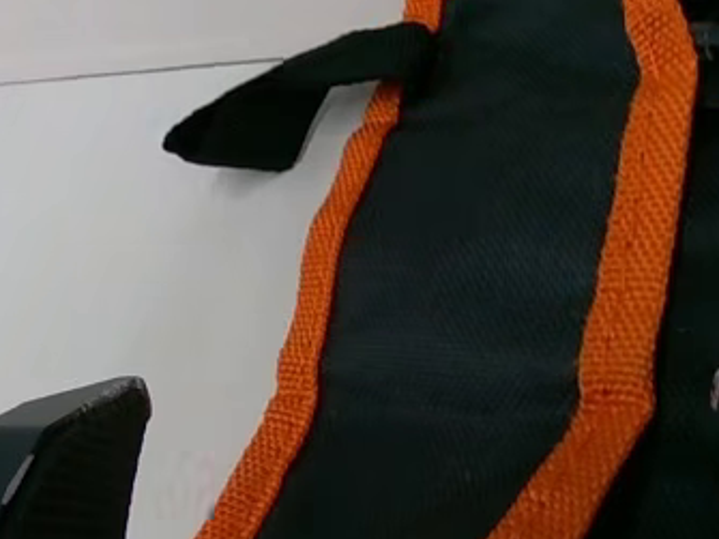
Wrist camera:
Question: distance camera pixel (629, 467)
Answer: The range from the camera to pixel (629, 467) is 11.4 cm.

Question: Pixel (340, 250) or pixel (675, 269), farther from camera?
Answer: Between pixel (340, 250) and pixel (675, 269), the one lying at greater depth is pixel (340, 250).

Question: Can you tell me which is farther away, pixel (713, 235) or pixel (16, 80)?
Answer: Of pixel (713, 235) and pixel (16, 80), the more distant from the viewpoint is pixel (16, 80).

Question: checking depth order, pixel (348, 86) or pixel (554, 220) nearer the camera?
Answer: Looking at pixel (348, 86) and pixel (554, 220), the camera sits closer to pixel (554, 220).

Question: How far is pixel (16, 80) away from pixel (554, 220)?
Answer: The real-world distance between pixel (16, 80) and pixel (554, 220) is approximately 19.0 cm.

